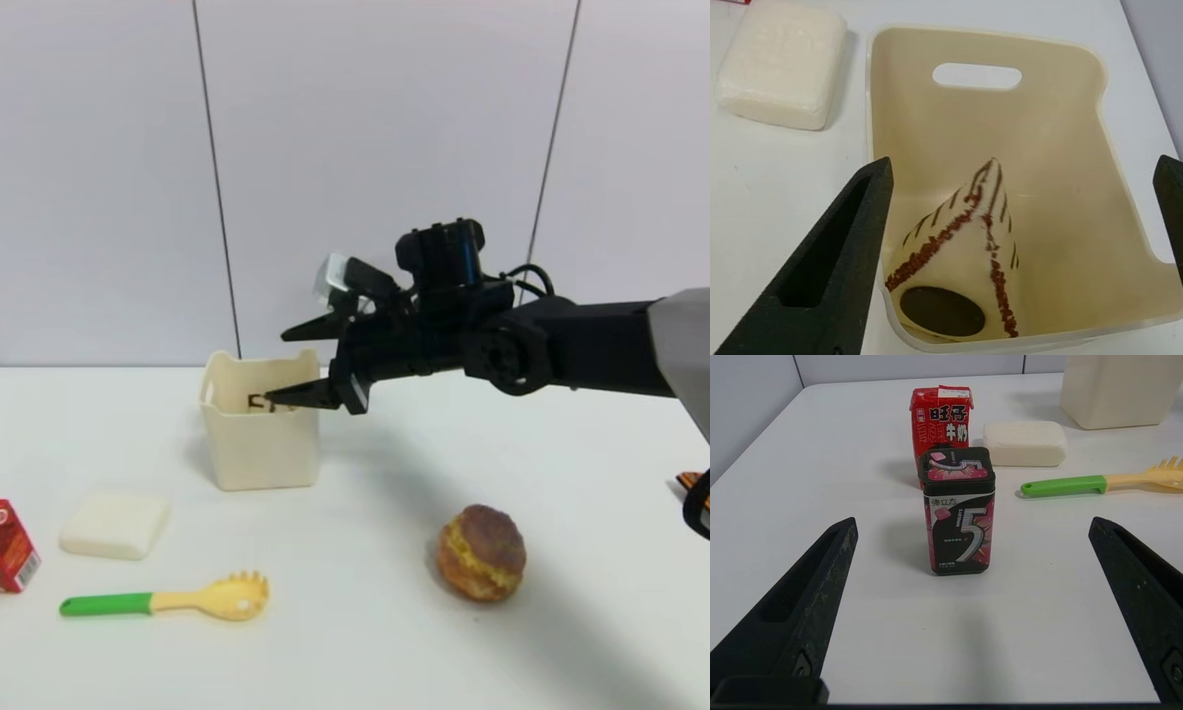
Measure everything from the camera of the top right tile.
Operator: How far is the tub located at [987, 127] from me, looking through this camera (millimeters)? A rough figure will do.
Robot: Approximately 233 mm.
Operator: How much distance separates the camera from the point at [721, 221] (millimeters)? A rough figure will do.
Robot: Approximately 241 mm.
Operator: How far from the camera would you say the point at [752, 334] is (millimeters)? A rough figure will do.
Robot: Approximately 70 mm.
